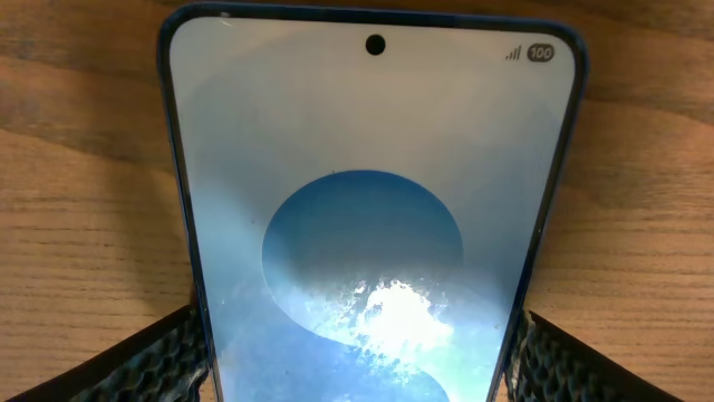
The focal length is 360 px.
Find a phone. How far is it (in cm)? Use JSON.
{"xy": [370, 124], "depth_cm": 6.9}
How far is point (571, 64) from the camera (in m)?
0.07
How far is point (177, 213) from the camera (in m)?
0.08
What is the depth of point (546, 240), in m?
0.09
